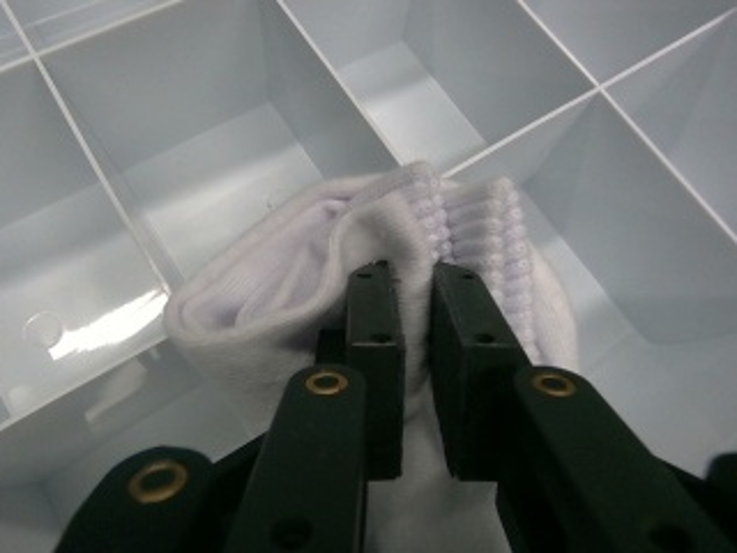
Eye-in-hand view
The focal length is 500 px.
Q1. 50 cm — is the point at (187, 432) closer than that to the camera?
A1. Yes

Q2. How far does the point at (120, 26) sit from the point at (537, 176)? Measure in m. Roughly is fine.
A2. Roughly 0.23 m

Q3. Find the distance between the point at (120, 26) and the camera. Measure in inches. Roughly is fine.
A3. Roughly 8 in

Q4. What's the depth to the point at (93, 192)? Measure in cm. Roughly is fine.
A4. Roughly 27 cm

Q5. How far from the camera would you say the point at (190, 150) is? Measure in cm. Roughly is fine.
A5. Roughly 29 cm

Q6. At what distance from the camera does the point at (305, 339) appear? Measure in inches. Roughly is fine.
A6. Roughly 5 in

